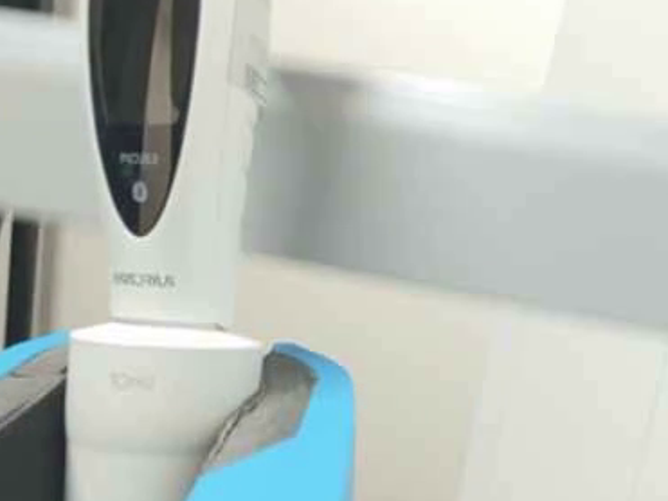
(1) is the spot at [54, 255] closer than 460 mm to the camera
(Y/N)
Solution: N
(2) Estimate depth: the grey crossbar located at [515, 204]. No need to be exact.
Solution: I'd say 183 mm.
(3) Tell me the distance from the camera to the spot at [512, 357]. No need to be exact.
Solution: Depth: 429 mm.
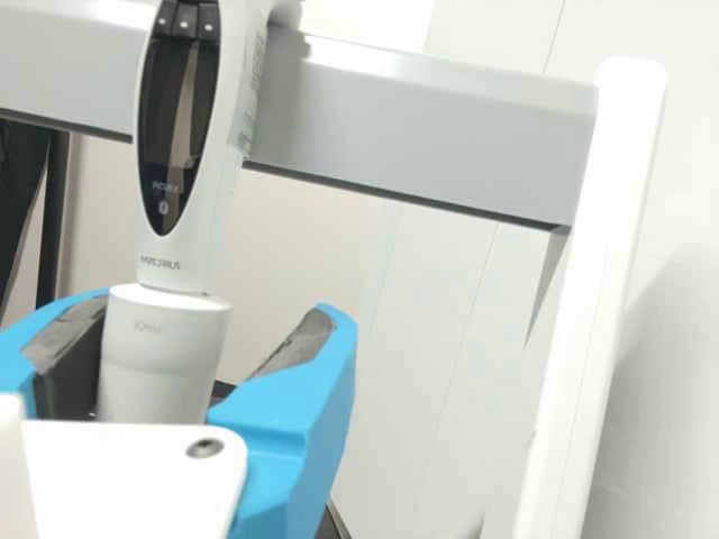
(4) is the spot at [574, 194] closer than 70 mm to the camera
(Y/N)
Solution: N
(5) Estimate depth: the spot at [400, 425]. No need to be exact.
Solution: I'd say 377 mm.
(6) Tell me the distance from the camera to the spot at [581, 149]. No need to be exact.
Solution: Depth: 168 mm.
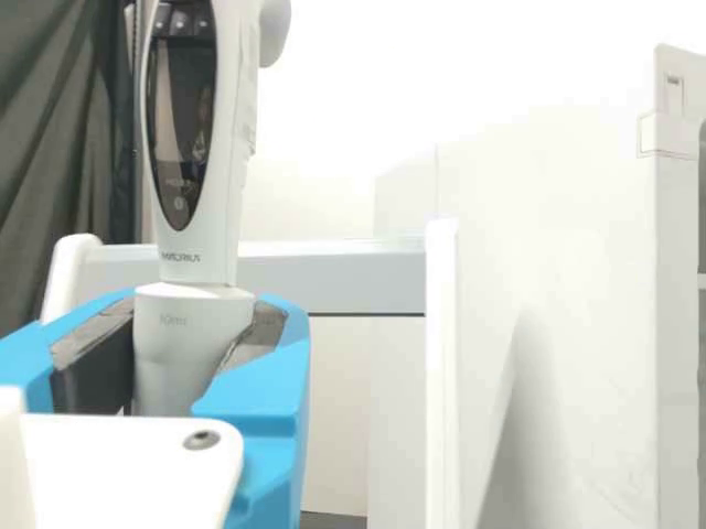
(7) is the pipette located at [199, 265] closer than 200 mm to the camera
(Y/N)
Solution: Y
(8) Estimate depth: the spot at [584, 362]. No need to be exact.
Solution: I'd say 279 mm.
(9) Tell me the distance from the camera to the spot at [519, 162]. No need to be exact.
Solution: Depth: 335 mm.
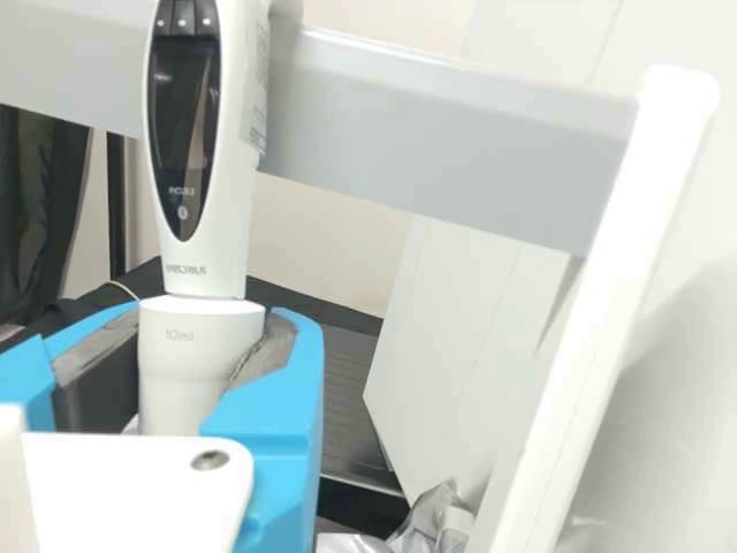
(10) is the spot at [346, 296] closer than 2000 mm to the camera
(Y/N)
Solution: Y
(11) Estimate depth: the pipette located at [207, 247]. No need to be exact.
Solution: I'd say 113 mm.
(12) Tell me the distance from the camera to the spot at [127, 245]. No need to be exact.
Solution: Depth: 1165 mm.
